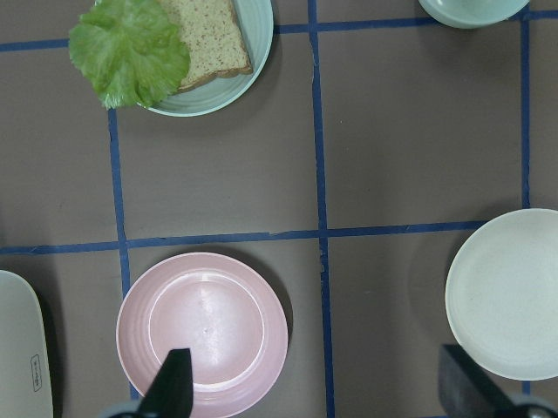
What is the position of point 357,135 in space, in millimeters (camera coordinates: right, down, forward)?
(90, -90, 482)

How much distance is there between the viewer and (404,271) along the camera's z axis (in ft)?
1.61

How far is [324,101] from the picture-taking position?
480 millimetres

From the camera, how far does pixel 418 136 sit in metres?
0.48

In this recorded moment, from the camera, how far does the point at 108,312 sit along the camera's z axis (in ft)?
1.65

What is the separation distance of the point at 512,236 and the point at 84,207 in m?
0.52

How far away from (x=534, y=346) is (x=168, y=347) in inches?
17.56

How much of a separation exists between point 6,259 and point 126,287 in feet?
0.50

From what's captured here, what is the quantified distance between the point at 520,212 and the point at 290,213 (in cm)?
26.2

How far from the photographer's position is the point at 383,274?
0.49 m

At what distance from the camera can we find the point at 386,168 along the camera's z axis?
0.48 m

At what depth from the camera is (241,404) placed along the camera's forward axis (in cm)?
48.9

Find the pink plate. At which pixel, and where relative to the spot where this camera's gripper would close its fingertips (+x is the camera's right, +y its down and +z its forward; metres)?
[201,331], offset (-0.110, 0.092, 0.338)

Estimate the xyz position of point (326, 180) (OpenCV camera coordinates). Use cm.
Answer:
(5.4, -3.6, 48.7)

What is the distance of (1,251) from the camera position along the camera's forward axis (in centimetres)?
49.7

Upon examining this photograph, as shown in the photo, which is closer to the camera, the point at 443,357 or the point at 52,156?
the point at 443,357

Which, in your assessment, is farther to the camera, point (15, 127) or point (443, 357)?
point (15, 127)
